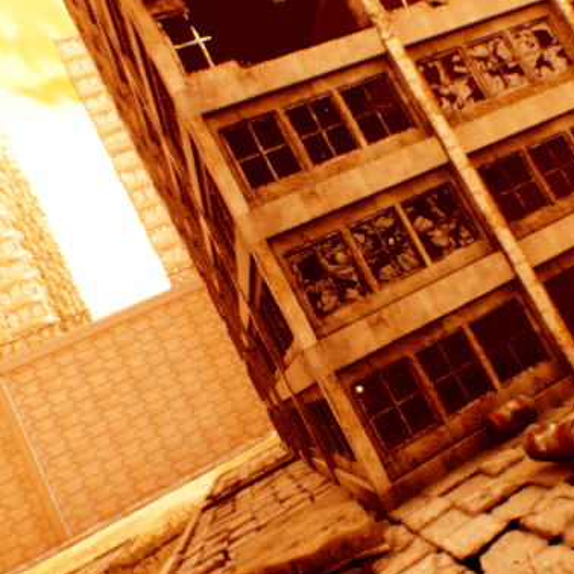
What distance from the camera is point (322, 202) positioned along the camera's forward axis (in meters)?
10.3

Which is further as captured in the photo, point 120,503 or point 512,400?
point 120,503

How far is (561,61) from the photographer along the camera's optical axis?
1637cm

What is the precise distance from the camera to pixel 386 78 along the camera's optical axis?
11.5m

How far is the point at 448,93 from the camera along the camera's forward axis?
23.1 m

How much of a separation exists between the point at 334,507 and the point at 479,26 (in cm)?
1185

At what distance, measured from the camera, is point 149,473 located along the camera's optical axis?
5019cm

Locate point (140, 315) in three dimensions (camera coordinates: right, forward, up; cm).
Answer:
(-1541, 5432, -320)

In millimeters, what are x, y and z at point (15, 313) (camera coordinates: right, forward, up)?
(-32327, 62867, -3470)

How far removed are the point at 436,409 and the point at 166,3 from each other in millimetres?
10533

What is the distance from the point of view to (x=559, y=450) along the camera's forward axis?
6038mm

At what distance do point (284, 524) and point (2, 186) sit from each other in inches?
2941

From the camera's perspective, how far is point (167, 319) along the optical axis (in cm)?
5457

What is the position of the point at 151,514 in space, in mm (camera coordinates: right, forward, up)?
(-9298, 34275, -15925)

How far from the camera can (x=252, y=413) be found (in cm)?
5245

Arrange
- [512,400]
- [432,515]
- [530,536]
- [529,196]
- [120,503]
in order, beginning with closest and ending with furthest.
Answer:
[530,536] < [432,515] < [512,400] < [529,196] < [120,503]

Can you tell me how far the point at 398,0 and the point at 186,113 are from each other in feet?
46.8

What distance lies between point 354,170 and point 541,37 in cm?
923

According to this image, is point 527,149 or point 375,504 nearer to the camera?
point 375,504

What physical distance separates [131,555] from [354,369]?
722 inches

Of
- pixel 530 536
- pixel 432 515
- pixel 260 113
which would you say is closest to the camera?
pixel 530 536

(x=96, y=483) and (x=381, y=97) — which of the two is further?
(x=96, y=483)

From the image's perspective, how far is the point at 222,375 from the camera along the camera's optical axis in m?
53.3
